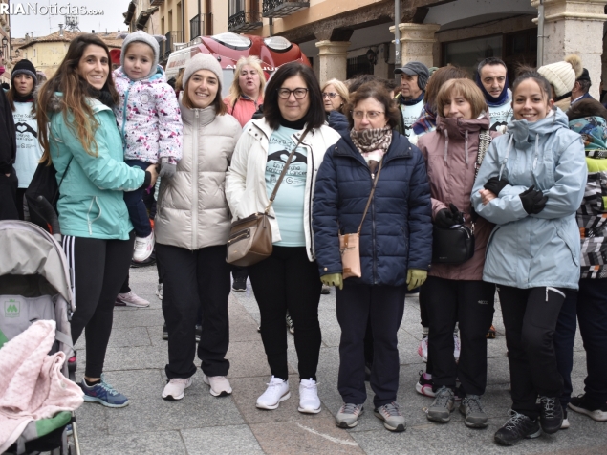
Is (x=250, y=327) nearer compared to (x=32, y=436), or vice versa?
(x=32, y=436)

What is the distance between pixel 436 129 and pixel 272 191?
1.03 metres

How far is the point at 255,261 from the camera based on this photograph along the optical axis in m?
4.24

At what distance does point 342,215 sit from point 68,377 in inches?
64.9

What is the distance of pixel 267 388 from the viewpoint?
4.59 meters

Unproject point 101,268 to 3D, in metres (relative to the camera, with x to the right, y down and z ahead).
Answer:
(-1.13, 0.23, 4.26)

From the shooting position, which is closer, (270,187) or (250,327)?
(270,187)

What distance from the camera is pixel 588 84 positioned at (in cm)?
687

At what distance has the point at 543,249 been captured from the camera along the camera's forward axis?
394cm

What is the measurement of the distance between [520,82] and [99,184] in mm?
2359

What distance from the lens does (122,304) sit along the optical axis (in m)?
7.00

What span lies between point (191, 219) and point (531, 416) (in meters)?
2.23

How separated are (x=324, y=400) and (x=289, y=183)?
136 centimetres

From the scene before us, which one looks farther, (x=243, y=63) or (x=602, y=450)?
(x=243, y=63)

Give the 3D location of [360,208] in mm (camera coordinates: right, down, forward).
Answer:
(314, -102, 4121)

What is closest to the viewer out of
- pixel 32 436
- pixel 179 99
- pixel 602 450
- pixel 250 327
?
pixel 32 436

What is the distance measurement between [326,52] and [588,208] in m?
15.8

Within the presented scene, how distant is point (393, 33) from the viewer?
17612mm

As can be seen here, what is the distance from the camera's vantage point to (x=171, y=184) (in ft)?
14.9

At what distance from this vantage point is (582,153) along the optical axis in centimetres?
392

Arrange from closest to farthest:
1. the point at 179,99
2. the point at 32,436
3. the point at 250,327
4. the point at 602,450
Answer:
the point at 32,436, the point at 602,450, the point at 179,99, the point at 250,327

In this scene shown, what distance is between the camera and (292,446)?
398 cm

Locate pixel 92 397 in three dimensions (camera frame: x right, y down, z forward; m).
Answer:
(-1.25, 1.00, 4.48)
